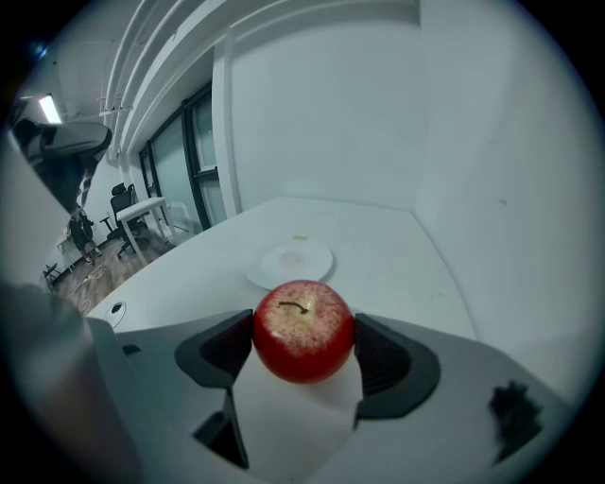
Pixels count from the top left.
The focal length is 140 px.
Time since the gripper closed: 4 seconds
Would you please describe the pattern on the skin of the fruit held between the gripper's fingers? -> The skin is red with paler, yellowish speckles and mottling near the stem.
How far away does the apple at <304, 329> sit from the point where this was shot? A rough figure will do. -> About 66 millimeters.
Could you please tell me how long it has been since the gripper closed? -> It has been 4 seconds since the gripper closed.
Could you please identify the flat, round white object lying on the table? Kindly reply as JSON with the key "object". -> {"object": "plate"}
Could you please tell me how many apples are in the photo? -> Just one apple.
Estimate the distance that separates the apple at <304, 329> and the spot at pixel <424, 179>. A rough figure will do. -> About 573 millimeters.
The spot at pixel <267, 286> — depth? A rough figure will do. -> About 193 millimeters.
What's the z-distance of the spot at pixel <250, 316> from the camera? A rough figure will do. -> About 77 millimeters.
